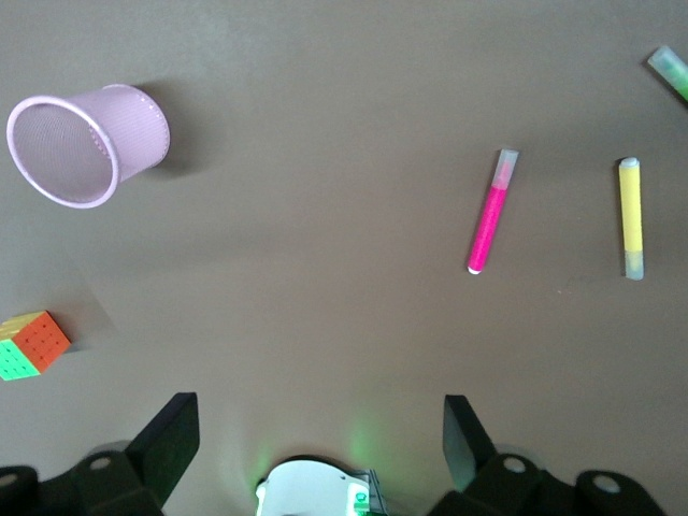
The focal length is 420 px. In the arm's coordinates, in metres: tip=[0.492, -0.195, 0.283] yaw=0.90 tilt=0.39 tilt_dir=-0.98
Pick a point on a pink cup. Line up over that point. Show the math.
Pink cup: pixel (87, 142)
Going straight down, the gripper lands at: (370, 198)
Gap right in the picture ≈ -0.276 m
Gap up in the picture ≈ 0.059 m
Picture right, in the arm's axes = (cos(yaw), sin(yaw)) = (cos(0.90), sin(0.90)) = (0.622, 0.783)
Picture up, in the arm's axes = (-sin(yaw), cos(yaw)) = (-0.783, 0.622)
Move = gap right × picture right + gap up × picture up = -0.276 × (0.622, 0.783) + 0.059 × (-0.783, 0.622) = (-0.218, -0.179) m
Goal = tip + move = (0.492, -0.195) + (-0.218, -0.179) = (0.274, -0.374) m
Length of the move = √((-0.218)² + (-0.179)²) = 0.282 m
Lined up before moving (within 0.02 m)? 0.282 ≥ 0.02, so no
